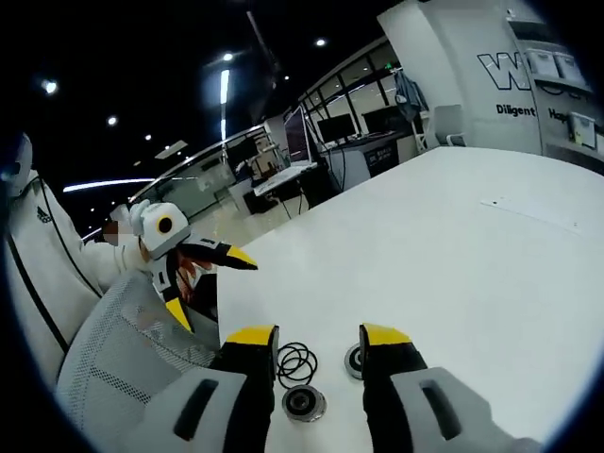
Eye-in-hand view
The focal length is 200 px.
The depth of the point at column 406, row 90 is 1.62 meters.
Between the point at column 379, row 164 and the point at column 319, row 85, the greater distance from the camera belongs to the point at column 319, row 85.
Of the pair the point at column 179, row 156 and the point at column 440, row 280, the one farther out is the point at column 179, row 156.
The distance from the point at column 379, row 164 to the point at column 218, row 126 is 4.48 meters.
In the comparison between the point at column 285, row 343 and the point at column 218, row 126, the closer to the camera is the point at column 285, row 343.
